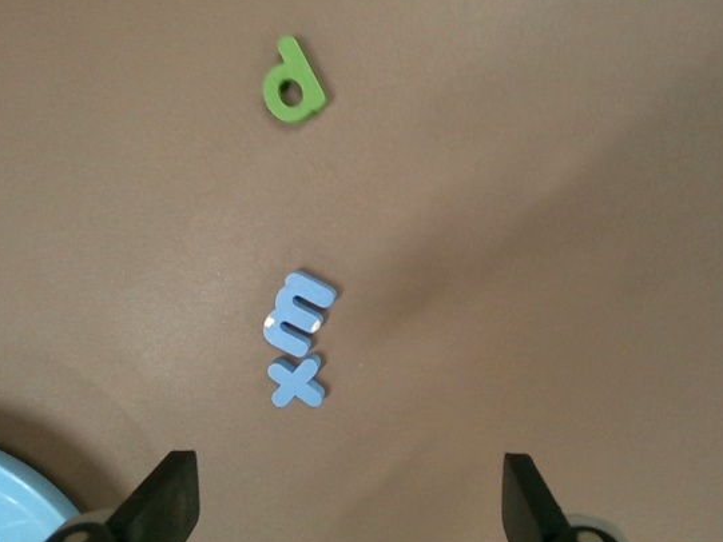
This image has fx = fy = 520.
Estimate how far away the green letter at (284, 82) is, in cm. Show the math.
True size: about 2.3 cm
Endpoints: (263, 93), (311, 69)
Apparent size = sqrt((311 - 263)^2 + (93 - 69)^2) = 54 px
Distance = focal length * true size / apparent size = 520 * 2.3 / 54 = 22.1 cm
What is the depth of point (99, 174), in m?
0.241
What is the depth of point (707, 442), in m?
0.250
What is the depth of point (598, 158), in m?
0.227
